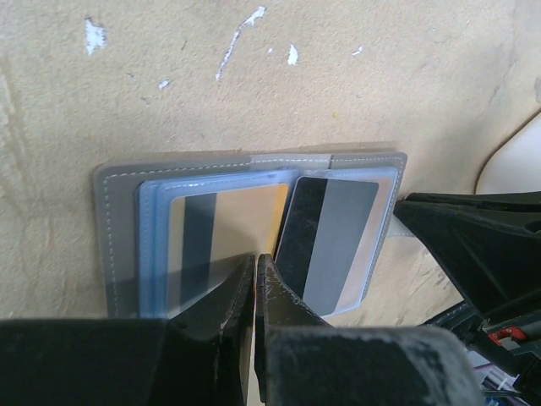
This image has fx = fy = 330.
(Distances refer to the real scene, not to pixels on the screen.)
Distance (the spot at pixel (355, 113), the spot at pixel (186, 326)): 131 mm
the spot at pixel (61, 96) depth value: 93 mm
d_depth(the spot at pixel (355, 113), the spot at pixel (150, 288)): 32 mm
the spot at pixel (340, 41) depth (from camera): 141 mm
